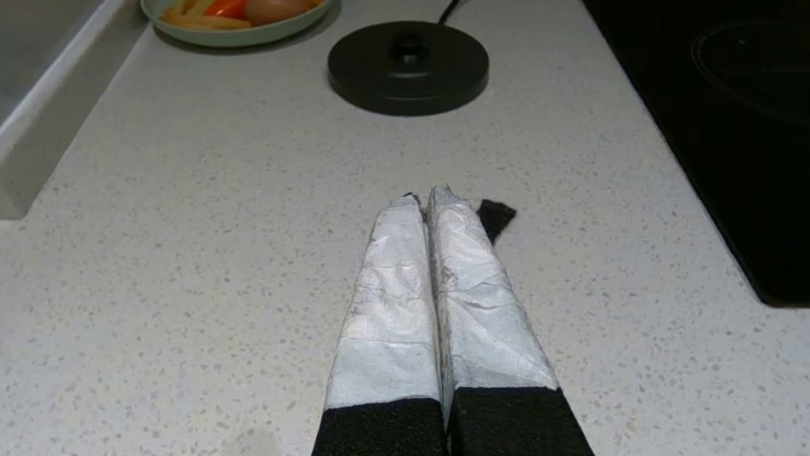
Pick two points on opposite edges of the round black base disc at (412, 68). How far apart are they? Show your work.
Actual span ≈ 13.3 cm
Opposite edges: (328, 68), (488, 68)
Span in the image = 488 - 328 = 160 px
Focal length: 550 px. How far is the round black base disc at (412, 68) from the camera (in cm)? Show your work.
Depth = focal length · actual span / span in the image = 550 · 13.3 / 160 = 45.7 cm
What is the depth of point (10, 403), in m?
0.272
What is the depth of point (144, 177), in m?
0.391
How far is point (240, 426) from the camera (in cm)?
26.4
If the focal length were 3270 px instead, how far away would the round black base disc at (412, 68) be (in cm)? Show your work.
Depth = focal length · actual span / span in the image = 3270 · 13.3 / 160 = 271.8 cm
